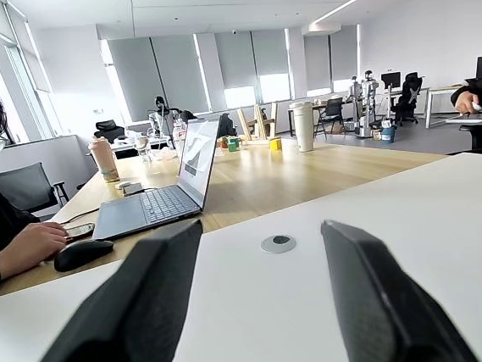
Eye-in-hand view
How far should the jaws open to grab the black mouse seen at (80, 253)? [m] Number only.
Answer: 0.041
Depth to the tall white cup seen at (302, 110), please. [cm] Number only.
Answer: 107.5
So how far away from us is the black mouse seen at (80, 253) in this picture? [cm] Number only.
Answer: 44.9
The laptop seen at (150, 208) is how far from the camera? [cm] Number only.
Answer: 62.5
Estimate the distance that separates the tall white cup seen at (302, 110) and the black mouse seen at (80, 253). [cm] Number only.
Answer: 93.3
